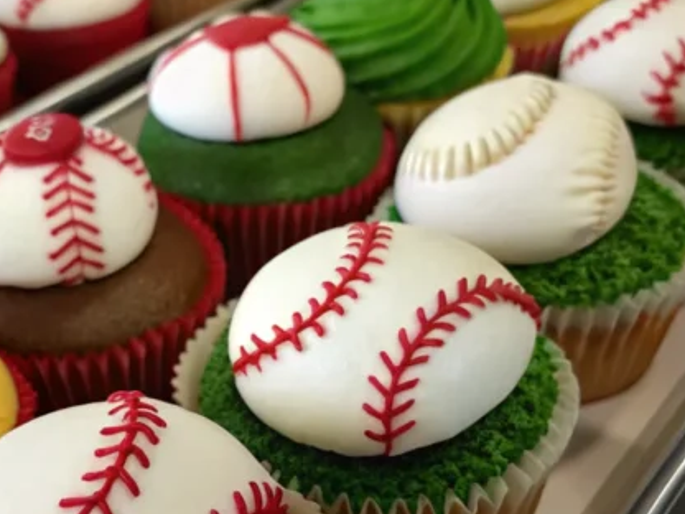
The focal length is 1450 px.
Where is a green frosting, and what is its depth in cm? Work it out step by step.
Position in the image: (394, 470)
Endpoints: (203, 414), (542, 437)
Size in pixels = sqrt((542 - 203)**2 + (437 - 414)**2) = 340 px
True size ~ 6.3 cm
Distance from the camera = focal length * true size / size in pixels = 1450 * 6.3 / 340 = 26.9 cm
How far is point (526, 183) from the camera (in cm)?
29.5
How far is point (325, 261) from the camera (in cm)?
26.5
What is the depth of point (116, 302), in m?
0.308
